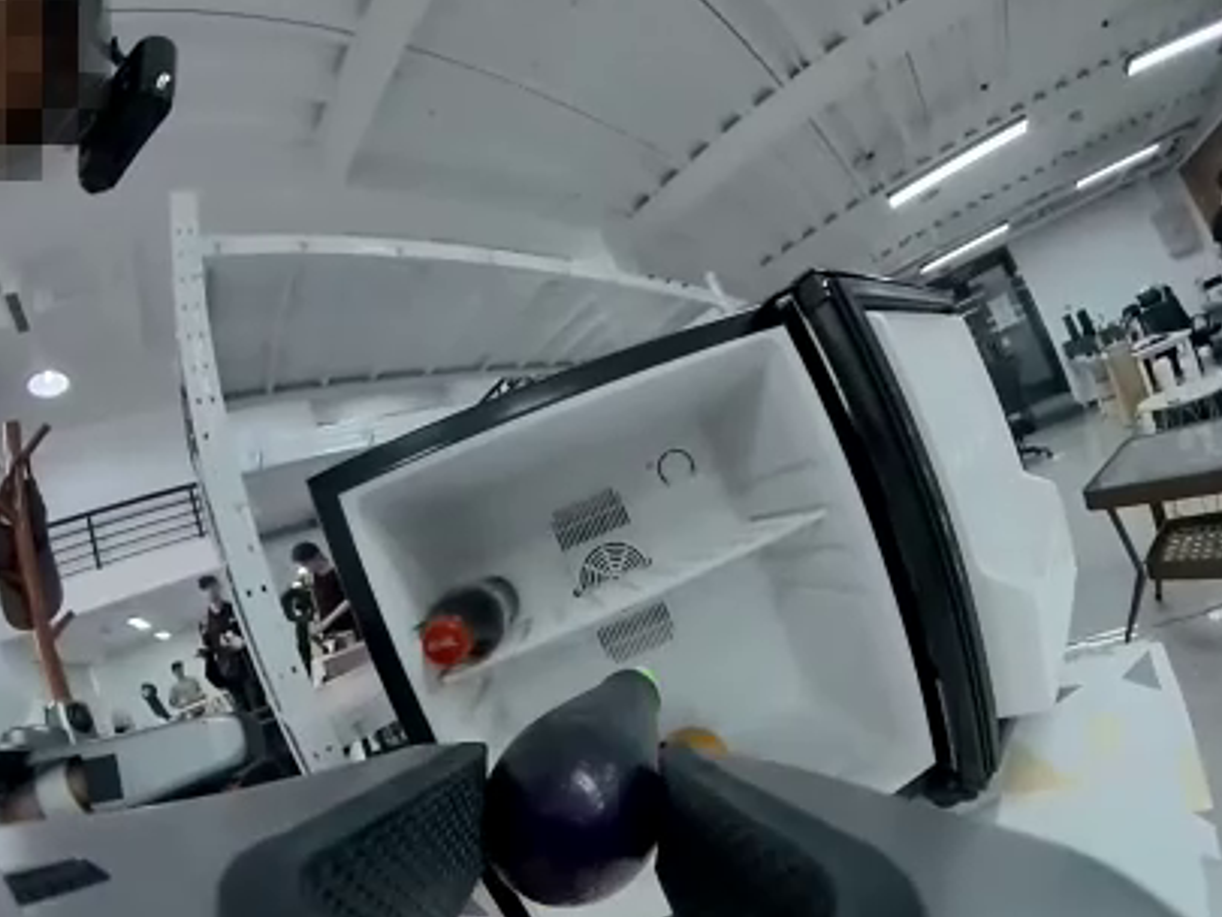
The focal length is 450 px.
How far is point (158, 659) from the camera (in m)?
4.348
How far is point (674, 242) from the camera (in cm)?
303.3
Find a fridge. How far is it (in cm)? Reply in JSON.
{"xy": [782, 505], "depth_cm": 43.6}
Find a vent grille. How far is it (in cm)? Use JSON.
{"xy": [647, 628], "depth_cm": 53.0}
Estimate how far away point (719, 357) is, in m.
0.344
